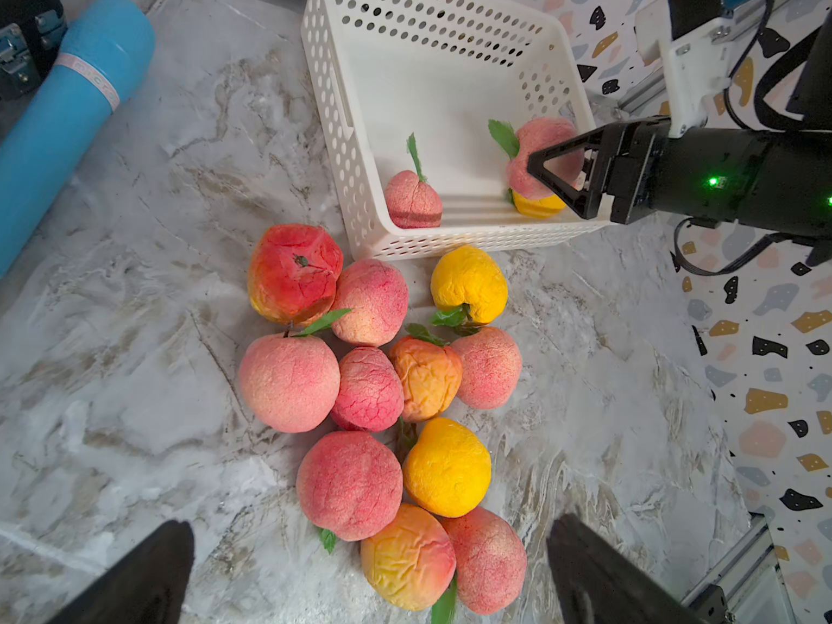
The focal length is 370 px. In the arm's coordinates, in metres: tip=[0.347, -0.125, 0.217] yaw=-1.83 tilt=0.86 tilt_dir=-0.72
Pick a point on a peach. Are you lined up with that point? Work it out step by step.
Peach: at (407, 556)
Where the gripper would land, going straight down: (242, 476)
Error right in the image: about 0.103 m
Error up in the image: about -0.049 m
Image right, in the arm's axes = (cos(yaw), sin(yaw)) = (cos(-1.83), sin(-1.83)) = (-0.256, -0.967)
Image up, in the arm's axes = (-sin(yaw), cos(yaw)) = (0.967, -0.256)
Move = error right * image right + error up * image up = 0.103 * (-0.256, -0.967) + (-0.049) * (0.967, -0.256) = (-0.074, -0.087) m
Goal = tip + move = (0.347, -0.125) + (-0.074, -0.087) = (0.273, -0.212) m
Length of the move = sqrt((-0.074)^2 + (-0.087)^2) = 0.114 m
Lined up (within 0.02 m)? 0.114 >= 0.02, so no
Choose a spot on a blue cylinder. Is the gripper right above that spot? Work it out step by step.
Blue cylinder: at (99, 70)
Where the gripper would land, going straight down: (242, 476)
Error right in the image: about -0.121 m
Error up in the image: about 0.242 m
Image right, in the arm's axes = (cos(yaw), sin(yaw)) = (cos(-1.83), sin(-1.83)) = (-0.256, -0.967)
Image up, in the arm's axes = (-sin(yaw), cos(yaw)) = (0.967, -0.256)
Move = error right * image right + error up * image up = -0.121 * (-0.256, -0.967) + 0.242 * (0.967, -0.256) = (0.265, 0.055) m
Goal = tip + move = (0.347, -0.125) + (0.265, 0.055) = (0.612, -0.070) m
Length of the move = sqrt(0.265^2 + 0.055^2) = 0.271 m
Lined up (within 0.02 m)? 0.271 >= 0.02, so no
